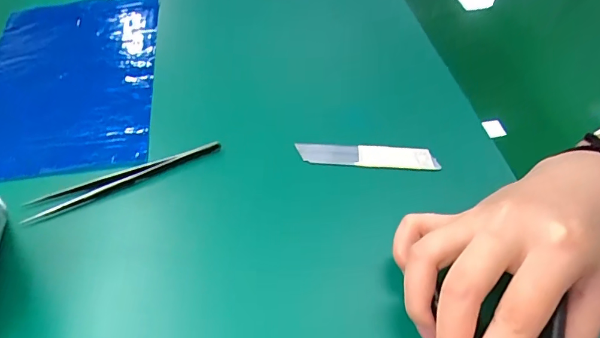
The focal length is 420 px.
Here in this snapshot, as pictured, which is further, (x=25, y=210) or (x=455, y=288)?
(x=25, y=210)

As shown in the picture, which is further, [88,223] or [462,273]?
[88,223]

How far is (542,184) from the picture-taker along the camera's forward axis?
0.726ft

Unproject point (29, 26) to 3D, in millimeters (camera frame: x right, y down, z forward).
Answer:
(-257, -135, 396)

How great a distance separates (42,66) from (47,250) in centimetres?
17.6

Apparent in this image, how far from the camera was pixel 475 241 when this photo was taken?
19.6cm

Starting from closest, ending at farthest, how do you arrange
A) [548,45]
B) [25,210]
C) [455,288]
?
[455,288], [25,210], [548,45]

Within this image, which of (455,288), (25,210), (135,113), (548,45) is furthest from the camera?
(548,45)

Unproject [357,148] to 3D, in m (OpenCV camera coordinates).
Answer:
(0.041, -0.015, 0.300)

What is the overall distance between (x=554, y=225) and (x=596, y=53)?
51.0 centimetres

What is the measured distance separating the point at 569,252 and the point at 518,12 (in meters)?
0.404

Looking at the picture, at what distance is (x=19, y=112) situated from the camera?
0.340 m

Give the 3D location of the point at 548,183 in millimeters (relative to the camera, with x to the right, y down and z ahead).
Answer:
(133, 8, 223)

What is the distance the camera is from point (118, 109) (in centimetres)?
33.7

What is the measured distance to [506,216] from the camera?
19.4 cm

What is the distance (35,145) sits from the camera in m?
0.314

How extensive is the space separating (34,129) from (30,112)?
23mm

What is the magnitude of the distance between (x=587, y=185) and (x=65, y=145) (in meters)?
0.339

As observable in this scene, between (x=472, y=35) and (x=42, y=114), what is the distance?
44.2cm

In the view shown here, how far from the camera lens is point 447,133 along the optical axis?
0.565 metres

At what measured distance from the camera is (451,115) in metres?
0.553

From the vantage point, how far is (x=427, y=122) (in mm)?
546

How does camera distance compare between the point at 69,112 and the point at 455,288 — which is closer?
the point at 455,288
